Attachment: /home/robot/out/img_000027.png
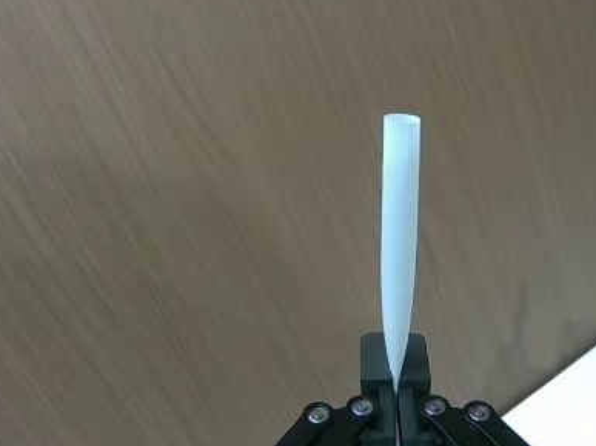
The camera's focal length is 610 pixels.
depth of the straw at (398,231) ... 16cm
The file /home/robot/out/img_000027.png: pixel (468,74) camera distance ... 43cm
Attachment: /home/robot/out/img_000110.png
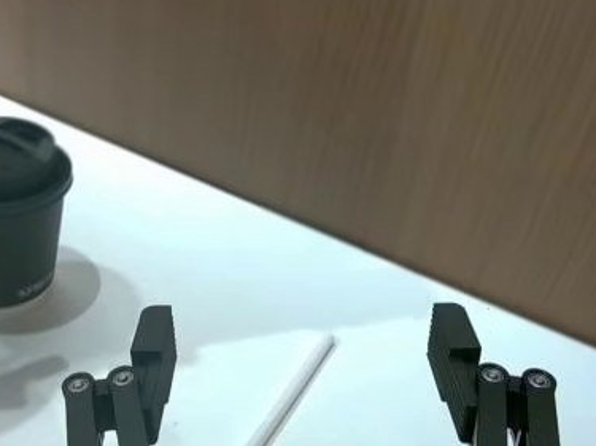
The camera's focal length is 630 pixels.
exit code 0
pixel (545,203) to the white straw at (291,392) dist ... 22cm
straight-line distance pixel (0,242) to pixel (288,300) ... 20cm
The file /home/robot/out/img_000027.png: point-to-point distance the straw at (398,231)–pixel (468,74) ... 31cm
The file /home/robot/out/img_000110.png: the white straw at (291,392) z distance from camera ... 39cm
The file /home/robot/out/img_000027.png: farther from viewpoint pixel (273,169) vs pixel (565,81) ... pixel (565,81)
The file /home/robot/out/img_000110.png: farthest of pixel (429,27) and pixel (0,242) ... pixel (429,27)
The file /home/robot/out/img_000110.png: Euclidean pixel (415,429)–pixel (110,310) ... 21cm
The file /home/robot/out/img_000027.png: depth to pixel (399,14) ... 41cm
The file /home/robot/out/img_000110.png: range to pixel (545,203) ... 45cm
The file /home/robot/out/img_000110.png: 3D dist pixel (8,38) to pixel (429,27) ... 43cm
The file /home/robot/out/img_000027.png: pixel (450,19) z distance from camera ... 42cm
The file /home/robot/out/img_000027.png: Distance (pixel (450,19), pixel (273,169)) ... 17cm
